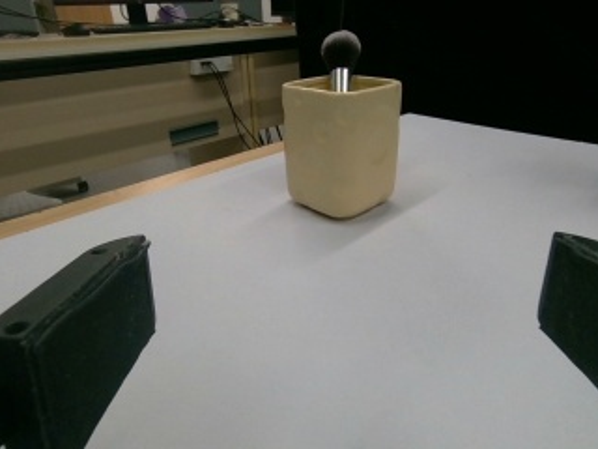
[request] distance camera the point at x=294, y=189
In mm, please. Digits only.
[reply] 374
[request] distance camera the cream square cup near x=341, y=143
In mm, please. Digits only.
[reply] 318
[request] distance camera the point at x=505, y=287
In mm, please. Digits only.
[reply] 264
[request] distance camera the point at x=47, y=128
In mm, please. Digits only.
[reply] 1250
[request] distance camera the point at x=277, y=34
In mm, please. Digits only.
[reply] 1342
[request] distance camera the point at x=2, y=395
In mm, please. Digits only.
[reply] 55
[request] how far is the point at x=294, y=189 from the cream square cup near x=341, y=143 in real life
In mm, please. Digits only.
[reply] 74
